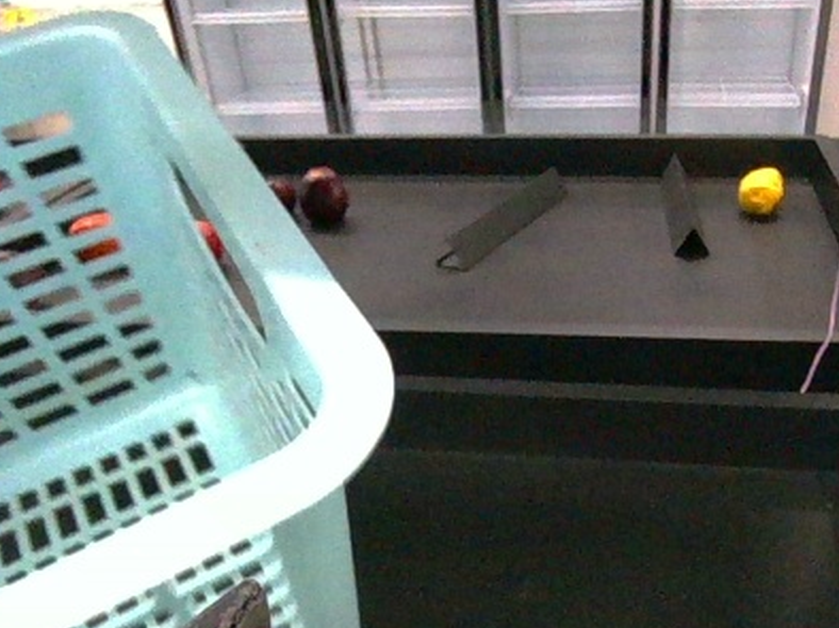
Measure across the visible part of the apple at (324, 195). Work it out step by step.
Physical size ≈ 9.4 cm
Edges: (324, 167), (324, 226)
Size in the image = 226 - 167 = 59 px
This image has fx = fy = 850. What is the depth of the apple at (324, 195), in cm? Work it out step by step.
Distance = focal length * physical size / size in the image = 850 * 9.4 / 59 = 135.4 cm
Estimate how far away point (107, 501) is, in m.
0.417
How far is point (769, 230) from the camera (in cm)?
128.3
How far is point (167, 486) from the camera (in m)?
0.423
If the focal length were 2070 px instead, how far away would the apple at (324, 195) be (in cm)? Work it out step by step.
Distance = focal length * physical size / size in the image = 2070 * 9.4 / 59 = 329.8 cm
